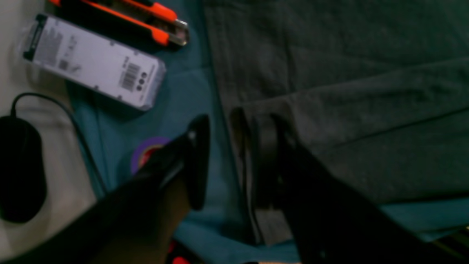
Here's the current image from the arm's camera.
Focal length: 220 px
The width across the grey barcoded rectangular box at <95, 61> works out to 0.048 m.
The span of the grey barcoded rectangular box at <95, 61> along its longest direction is 0.137 m.
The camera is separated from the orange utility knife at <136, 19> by 0.199 m.
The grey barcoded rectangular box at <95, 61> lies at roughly 0.197 m from the camera.
